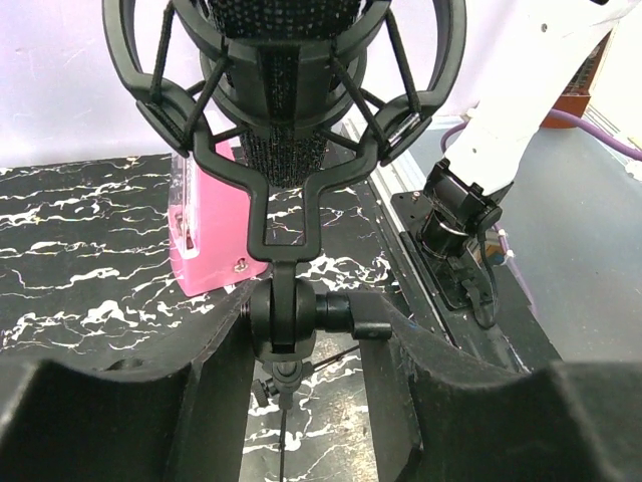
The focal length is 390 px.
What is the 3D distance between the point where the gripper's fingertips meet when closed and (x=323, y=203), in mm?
433

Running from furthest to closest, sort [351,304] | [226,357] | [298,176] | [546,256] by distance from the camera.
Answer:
1. [546,256]
2. [298,176]
3. [351,304]
4. [226,357]

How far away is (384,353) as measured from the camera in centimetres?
8.1

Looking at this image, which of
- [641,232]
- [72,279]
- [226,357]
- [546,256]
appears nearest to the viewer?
[226,357]

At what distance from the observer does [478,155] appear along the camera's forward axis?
1.315 ft

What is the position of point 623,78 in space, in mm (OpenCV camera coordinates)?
(632, -337, 792)

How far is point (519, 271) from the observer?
1.787ft

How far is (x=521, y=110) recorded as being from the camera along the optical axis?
1.150ft

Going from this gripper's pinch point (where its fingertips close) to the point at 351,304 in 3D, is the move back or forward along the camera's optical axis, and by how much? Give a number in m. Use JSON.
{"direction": "back", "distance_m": 0.039}

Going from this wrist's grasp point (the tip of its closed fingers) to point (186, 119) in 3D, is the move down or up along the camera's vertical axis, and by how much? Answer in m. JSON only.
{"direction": "up", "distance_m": 0.055}

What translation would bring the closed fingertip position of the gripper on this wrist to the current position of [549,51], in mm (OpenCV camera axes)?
(188, -170, 158)

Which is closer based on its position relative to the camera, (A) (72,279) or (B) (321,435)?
(B) (321,435)

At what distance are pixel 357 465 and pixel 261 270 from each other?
0.426m

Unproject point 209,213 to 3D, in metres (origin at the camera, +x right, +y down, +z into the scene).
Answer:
(-0.103, -0.030, 0.387)

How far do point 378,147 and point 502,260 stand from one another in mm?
495

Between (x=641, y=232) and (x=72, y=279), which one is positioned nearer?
(x=72, y=279)

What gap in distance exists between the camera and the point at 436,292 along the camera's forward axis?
50.2 centimetres

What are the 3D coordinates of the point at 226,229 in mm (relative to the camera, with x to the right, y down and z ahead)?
(-91, -15, 411)

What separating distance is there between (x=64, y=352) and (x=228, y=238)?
20.4 centimetres

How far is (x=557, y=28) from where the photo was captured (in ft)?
0.966

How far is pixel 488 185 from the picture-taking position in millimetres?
414

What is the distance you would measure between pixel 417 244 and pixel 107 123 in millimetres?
474

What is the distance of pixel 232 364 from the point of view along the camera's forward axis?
7.4 centimetres

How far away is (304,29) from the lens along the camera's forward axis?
0.310 ft

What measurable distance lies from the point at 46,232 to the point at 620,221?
84.9cm

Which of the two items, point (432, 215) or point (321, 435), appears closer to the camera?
point (321, 435)

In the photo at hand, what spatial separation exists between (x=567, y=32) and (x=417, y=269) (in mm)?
305
